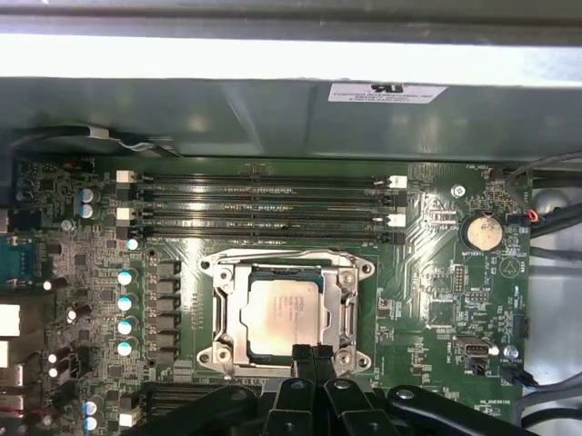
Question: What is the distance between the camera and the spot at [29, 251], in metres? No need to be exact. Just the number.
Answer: 0.21

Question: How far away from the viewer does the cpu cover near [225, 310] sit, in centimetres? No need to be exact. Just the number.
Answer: 21

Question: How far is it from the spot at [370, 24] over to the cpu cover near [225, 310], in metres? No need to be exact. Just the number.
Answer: 0.18

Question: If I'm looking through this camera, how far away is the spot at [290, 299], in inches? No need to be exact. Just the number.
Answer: 8

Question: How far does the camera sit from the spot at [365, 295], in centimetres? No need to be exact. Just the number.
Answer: 21

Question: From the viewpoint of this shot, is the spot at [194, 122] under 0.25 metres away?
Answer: yes

